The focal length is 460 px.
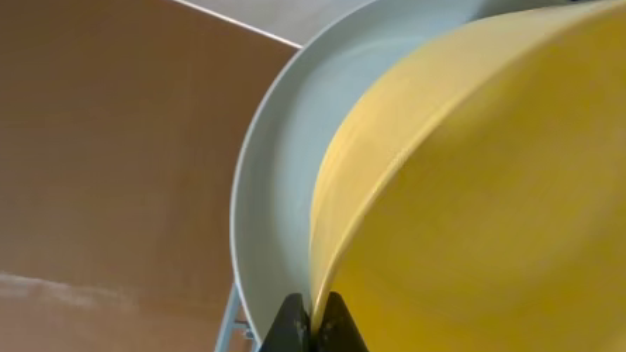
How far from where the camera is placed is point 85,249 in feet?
2.035

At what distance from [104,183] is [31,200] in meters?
0.089

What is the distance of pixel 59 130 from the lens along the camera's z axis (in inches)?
23.57

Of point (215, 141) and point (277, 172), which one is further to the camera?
point (215, 141)

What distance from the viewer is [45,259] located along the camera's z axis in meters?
0.604

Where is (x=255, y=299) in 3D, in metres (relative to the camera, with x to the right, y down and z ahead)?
(-0.021, 0.045, 0.170)

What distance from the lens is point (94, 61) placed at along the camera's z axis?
608 mm

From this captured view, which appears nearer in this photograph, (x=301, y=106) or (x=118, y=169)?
(x=301, y=106)

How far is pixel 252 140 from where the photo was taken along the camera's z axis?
171 mm

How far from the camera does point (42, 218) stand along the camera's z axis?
59.9 centimetres

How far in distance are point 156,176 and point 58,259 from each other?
0.538 ft

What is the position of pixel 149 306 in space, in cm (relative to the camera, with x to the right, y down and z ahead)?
(-23.0, 18.3, 65.6)

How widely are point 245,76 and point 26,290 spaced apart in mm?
410

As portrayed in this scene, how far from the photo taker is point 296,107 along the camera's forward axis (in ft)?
0.584

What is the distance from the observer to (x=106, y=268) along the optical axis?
0.632 meters

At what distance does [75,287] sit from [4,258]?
9.2 cm

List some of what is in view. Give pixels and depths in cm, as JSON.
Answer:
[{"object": "plate", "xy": [293, 140], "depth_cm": 18.0}]
